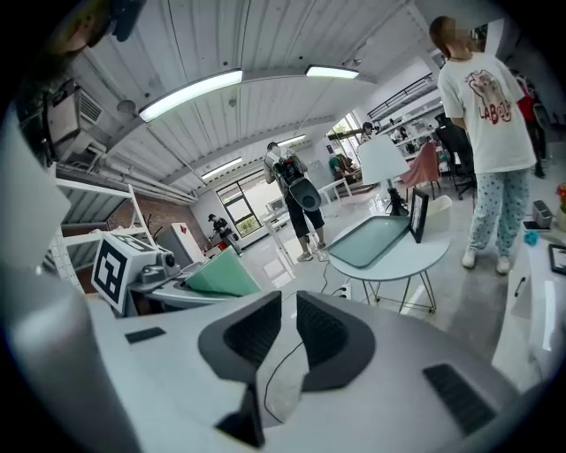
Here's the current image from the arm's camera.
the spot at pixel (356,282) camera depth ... 1092mm
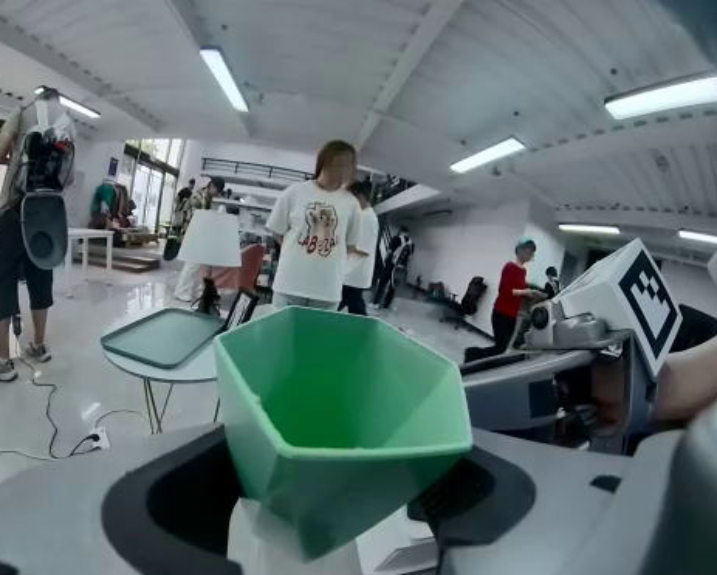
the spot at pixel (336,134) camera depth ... 3461mm
